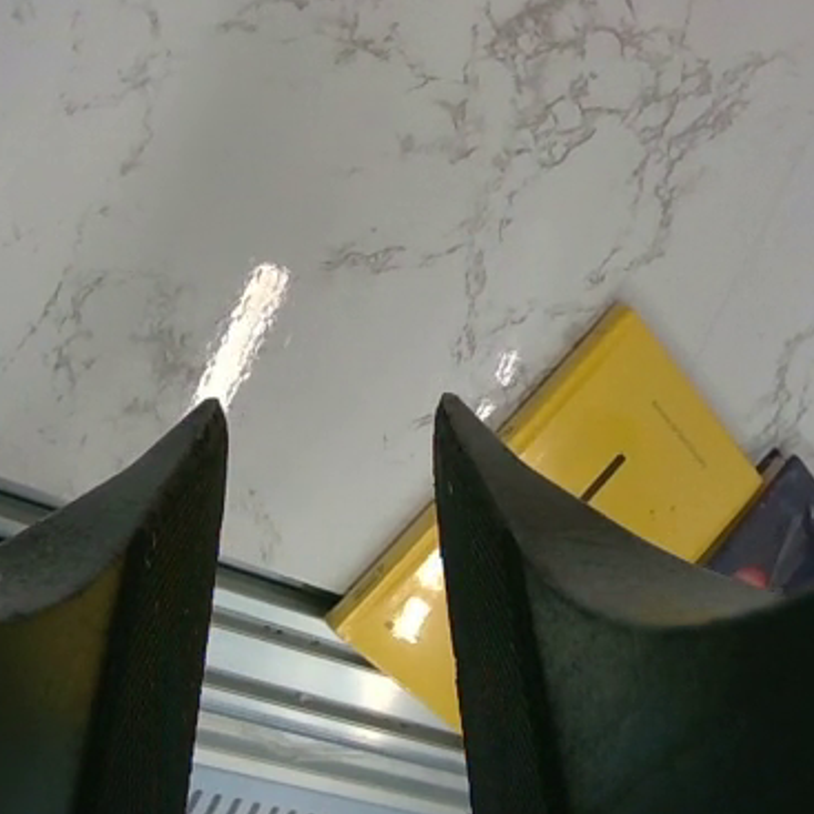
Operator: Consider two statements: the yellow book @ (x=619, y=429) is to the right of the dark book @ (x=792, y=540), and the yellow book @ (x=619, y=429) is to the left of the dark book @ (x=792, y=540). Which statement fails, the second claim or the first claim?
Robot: the first claim
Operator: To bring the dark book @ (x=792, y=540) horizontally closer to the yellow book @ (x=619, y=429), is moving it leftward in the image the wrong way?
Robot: no
